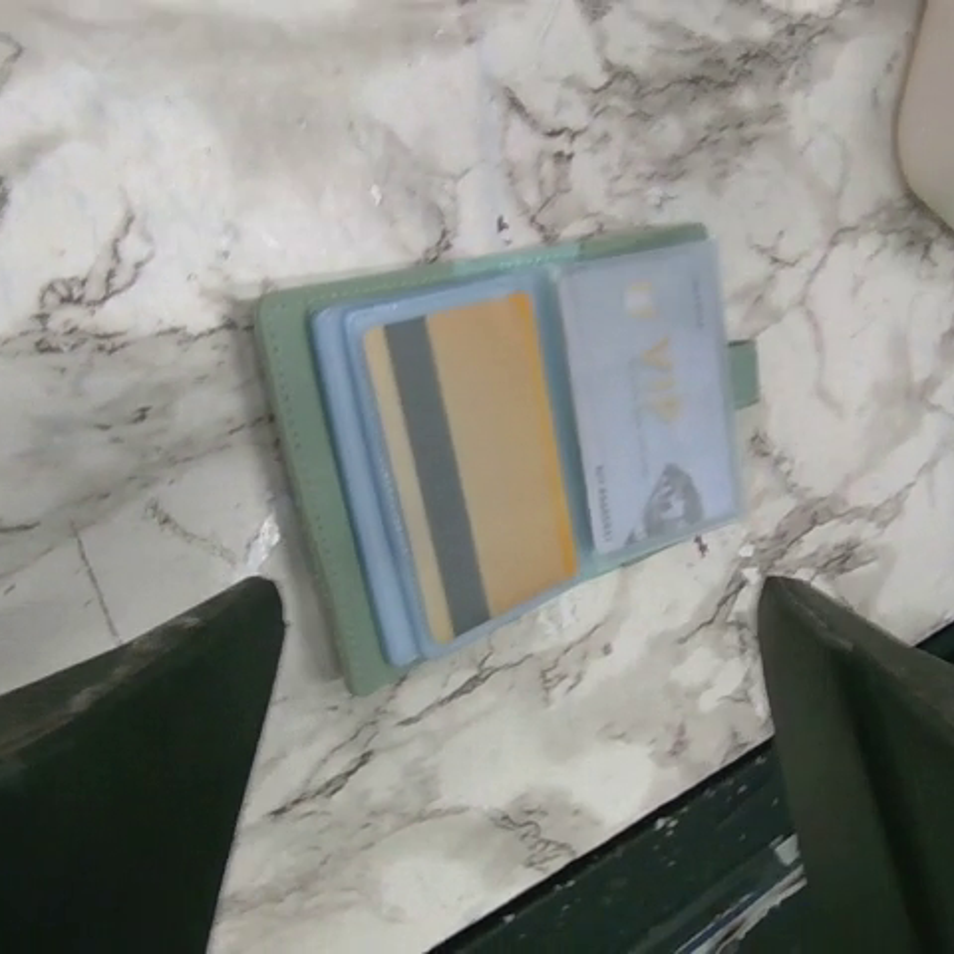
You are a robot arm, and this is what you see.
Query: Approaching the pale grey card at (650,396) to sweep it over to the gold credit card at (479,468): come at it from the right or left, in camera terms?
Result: right
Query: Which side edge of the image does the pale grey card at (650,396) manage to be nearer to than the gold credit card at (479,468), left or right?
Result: right
